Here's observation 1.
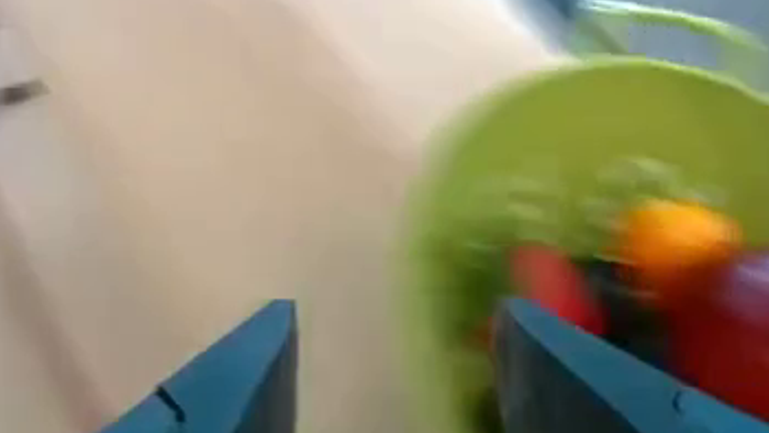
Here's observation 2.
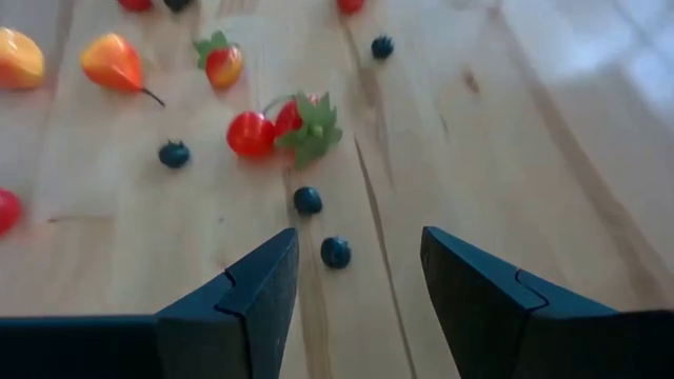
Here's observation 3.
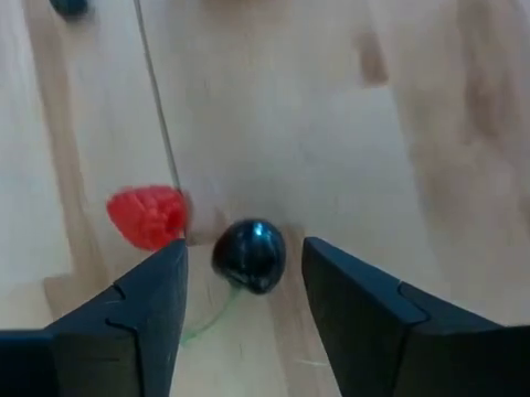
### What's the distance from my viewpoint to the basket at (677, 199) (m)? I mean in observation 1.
roughly 0.219 m

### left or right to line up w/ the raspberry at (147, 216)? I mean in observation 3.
left

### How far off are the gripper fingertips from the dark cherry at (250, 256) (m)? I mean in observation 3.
roughly 0.007 m

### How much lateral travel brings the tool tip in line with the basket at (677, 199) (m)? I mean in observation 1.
right: 0.094 m

